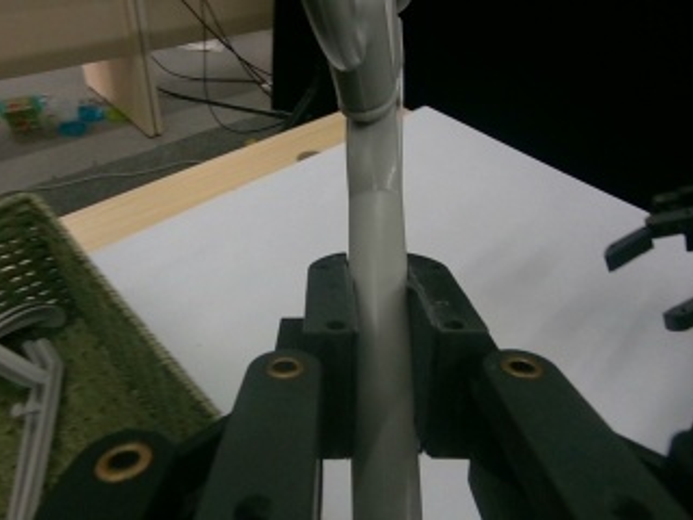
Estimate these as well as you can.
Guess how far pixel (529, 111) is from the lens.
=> 1172 millimetres.
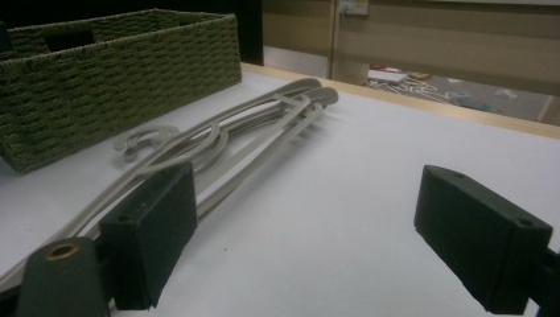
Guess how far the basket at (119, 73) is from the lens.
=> 384 millimetres.
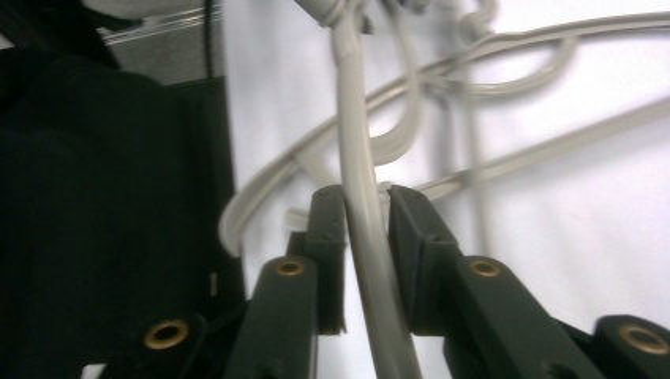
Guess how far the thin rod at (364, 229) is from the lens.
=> 91 millimetres.
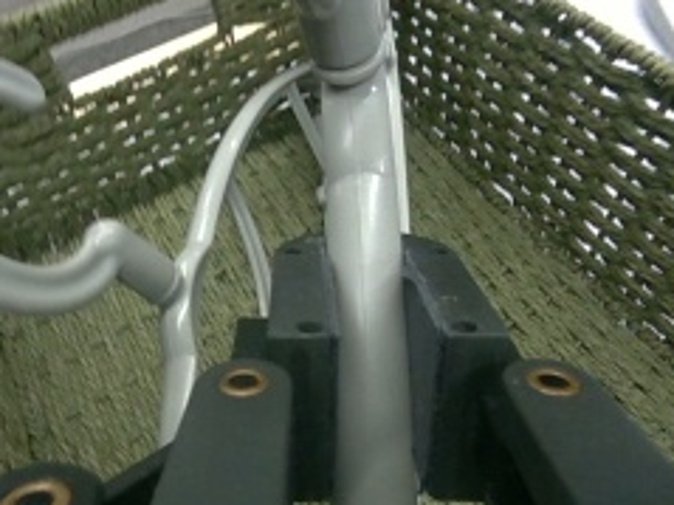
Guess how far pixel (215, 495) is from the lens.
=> 55 millimetres.
